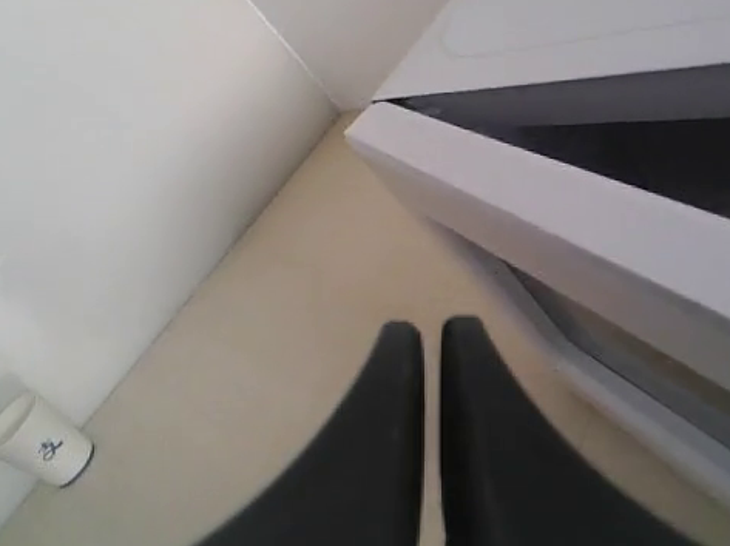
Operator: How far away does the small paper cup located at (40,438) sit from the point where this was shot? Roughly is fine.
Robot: It's 77 cm away.
